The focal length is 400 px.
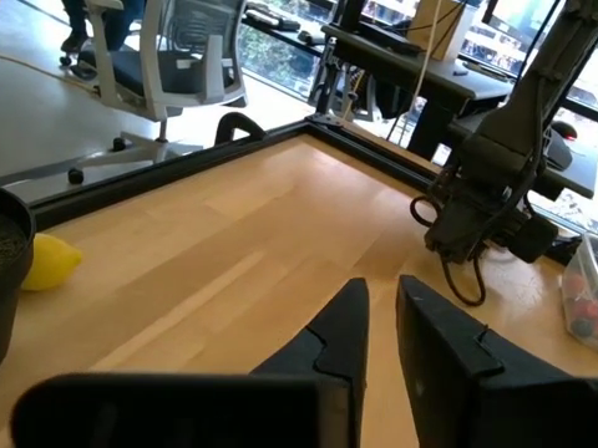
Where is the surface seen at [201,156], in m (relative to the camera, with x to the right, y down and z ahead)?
(-0.129, -0.091, 0.555)

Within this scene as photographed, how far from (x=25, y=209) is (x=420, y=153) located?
2.934 ft

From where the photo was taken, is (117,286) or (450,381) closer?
(450,381)

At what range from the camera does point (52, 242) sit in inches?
12.87

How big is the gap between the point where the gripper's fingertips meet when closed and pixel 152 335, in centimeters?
26.1

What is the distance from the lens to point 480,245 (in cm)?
52.0

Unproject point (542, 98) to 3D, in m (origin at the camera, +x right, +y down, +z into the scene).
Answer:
(0.249, -0.128, 0.390)

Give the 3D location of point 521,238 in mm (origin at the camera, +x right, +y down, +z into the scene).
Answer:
(290, 19, 499)

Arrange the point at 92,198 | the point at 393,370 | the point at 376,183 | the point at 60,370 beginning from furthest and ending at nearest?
the point at 376,183, the point at 92,198, the point at 393,370, the point at 60,370

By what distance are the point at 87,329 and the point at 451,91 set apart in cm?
87.6

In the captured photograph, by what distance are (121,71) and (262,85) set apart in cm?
200.4

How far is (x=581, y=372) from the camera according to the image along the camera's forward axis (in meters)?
0.433

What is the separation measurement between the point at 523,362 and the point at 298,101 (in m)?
3.444

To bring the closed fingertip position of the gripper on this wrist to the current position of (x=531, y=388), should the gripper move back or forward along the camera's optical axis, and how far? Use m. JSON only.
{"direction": "back", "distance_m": 0.069}

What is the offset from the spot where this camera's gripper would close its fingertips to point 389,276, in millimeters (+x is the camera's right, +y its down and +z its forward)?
(89, 44, 370)

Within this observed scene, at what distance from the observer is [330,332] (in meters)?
0.073

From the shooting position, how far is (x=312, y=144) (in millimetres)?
729

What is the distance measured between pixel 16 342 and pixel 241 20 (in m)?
1.650

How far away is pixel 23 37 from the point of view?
2779mm

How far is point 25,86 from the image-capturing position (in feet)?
7.529

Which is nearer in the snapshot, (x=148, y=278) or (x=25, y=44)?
(x=148, y=278)

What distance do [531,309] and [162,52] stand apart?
4.620ft

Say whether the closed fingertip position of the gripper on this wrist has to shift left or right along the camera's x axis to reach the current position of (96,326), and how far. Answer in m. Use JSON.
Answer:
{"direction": "left", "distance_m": 0.171}

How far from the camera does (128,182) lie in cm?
46.0

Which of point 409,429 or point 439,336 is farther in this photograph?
point 409,429

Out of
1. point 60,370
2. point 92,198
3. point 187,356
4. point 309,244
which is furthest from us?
point 309,244

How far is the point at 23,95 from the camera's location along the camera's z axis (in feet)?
7.279
